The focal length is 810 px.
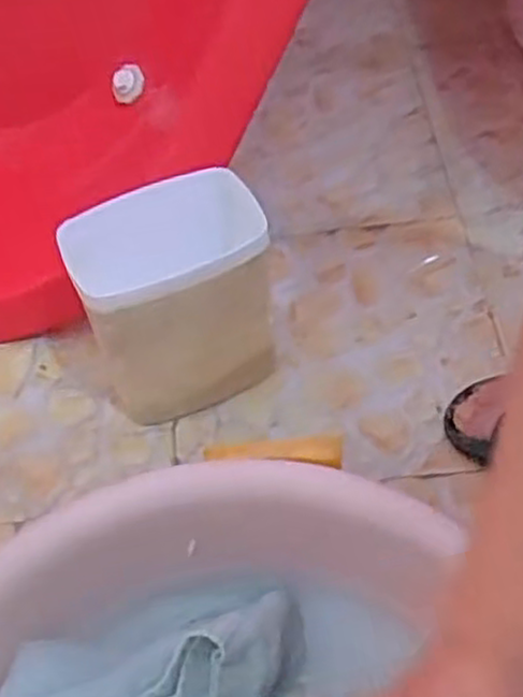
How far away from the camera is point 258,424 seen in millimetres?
693

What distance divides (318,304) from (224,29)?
0.843ft

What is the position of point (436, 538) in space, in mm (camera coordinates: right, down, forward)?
(102, 111, 461)

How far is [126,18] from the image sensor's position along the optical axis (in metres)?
0.786

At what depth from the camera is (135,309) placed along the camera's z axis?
59.5cm

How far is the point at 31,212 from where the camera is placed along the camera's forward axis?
919mm

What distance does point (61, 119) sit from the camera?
2.877ft

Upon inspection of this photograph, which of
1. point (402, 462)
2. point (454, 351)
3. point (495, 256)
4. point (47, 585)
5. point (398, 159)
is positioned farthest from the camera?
point (398, 159)

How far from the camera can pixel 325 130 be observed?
36.41 inches

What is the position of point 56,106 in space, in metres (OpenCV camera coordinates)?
(-0.210, -0.243, 0.880)

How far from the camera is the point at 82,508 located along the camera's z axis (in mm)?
483

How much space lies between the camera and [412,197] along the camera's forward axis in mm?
861

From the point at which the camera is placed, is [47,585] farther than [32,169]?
No

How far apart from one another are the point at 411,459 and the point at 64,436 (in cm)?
29.4

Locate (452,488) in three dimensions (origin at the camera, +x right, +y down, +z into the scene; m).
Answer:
(0.154, 0.114, 0.642)

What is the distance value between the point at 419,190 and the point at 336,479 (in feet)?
1.537

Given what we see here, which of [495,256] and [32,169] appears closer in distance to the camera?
[495,256]

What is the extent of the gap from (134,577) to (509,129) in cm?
66.8

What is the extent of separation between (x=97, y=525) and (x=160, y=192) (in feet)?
0.878

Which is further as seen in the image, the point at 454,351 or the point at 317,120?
the point at 317,120

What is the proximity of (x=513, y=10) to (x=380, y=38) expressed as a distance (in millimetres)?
154

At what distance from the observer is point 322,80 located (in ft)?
3.224

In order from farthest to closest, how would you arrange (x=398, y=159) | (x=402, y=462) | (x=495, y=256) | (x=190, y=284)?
(x=398, y=159) → (x=495, y=256) → (x=402, y=462) → (x=190, y=284)
